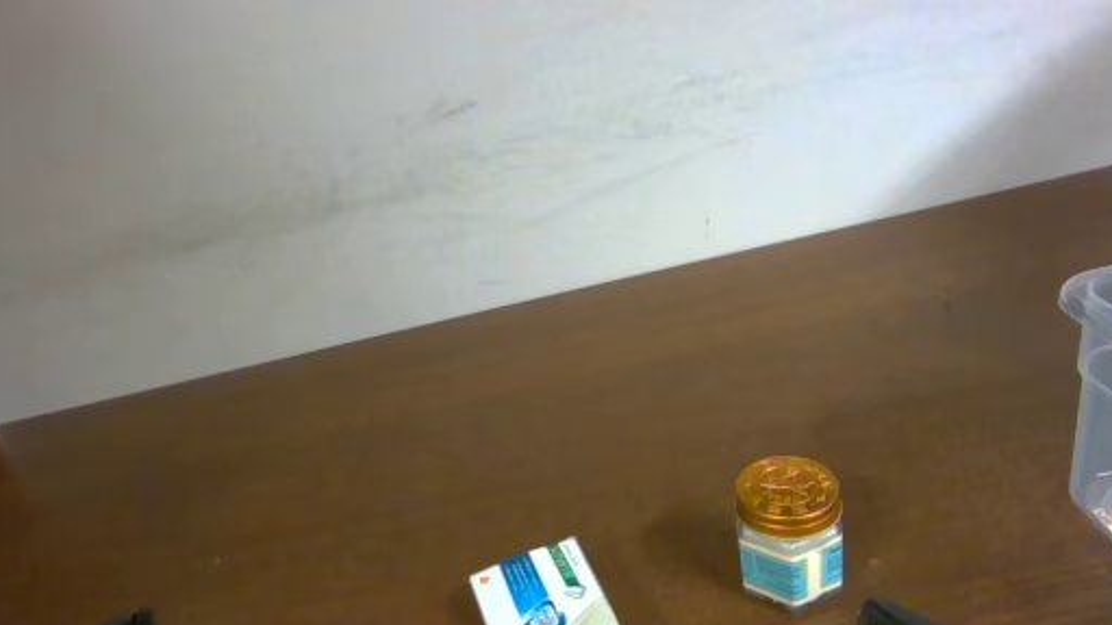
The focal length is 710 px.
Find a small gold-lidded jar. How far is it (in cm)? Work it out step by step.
Position in the image: (785, 487)
Edge pixels: (789, 456), (789, 606)
Apparent size = 606 - 456 = 150 px
True size ≈ 6.1 cm
Distance = focal length * true size / apparent size = 710 * 6.1 / 150 = 28.9 cm
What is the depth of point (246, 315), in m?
0.644
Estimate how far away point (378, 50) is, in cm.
53.8
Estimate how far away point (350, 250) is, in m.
0.614
